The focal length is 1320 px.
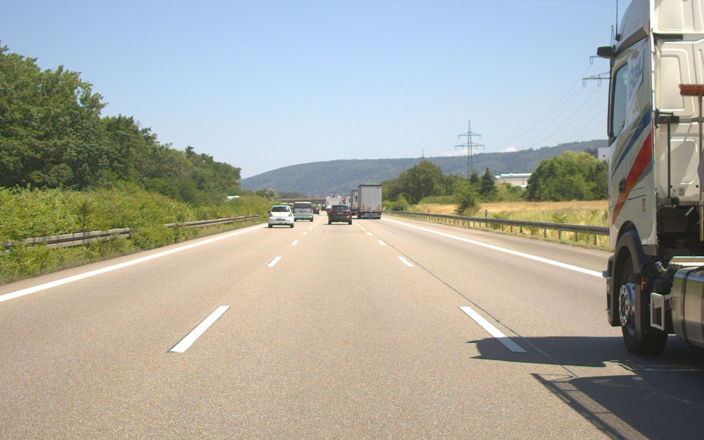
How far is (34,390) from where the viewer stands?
428 inches

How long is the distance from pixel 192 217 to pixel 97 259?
24601 millimetres

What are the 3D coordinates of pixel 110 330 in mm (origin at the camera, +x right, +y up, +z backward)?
(-2887, -1315, -15768)

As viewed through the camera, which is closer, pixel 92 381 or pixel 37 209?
pixel 92 381

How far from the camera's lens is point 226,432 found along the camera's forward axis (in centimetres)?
895

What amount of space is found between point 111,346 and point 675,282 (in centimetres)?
602

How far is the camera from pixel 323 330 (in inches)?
633

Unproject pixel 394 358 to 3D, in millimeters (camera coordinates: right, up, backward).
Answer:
(425, -1366, -13107)

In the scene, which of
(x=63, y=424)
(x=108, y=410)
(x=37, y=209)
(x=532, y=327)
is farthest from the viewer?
(x=37, y=209)

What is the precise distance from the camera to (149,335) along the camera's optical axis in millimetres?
15326

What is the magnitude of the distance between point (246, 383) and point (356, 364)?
62.4 inches

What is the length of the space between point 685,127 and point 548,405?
2.93 metres

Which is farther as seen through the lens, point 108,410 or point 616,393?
point 616,393

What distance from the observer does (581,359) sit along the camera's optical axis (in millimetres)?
13117

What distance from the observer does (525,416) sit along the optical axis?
9.67m

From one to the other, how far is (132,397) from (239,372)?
1705 millimetres

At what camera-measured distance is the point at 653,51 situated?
1280 centimetres

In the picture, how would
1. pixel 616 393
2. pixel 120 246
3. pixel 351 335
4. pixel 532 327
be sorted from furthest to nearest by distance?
pixel 120 246 → pixel 532 327 → pixel 351 335 → pixel 616 393

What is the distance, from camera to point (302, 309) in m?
19.3

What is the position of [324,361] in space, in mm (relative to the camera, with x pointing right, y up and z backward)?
(-267, -1385, -12985)

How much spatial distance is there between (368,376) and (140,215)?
102 ft

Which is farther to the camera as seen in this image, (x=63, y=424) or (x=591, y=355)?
(x=591, y=355)

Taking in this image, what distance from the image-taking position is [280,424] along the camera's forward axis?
9175 mm
